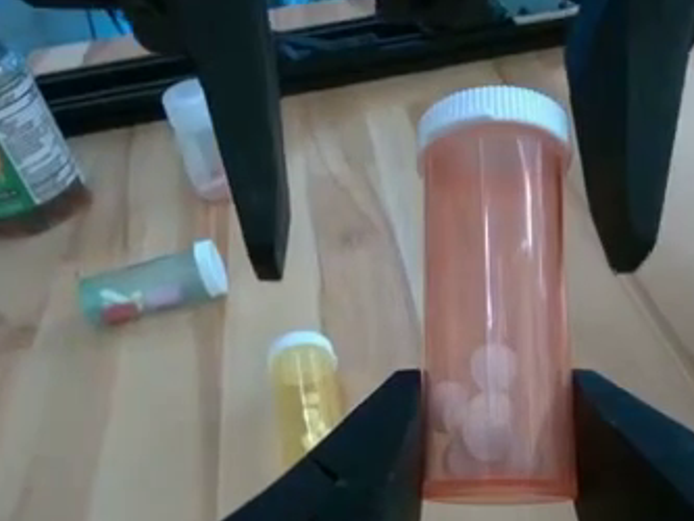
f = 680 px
Planning a pinch grasp: is the orange pill bottle at (494, 346) narrower than the 0.0099 m finger gap? no
Estimate the distance that separates the orange pill bottle at (494, 346) and the yellow vial at (301, 384). Give it in m. Number only. 0.182
I need the length of the orange pill bottle at (494, 346). Give it in m. Number only. 0.061
Which is closer to the camera if you compare the orange pill bottle at (494, 346) and the green pill bottle at (153, 284)? orange pill bottle
Estimate the distance from the camera to the yellow vial. Give it in m. Number only. 0.260
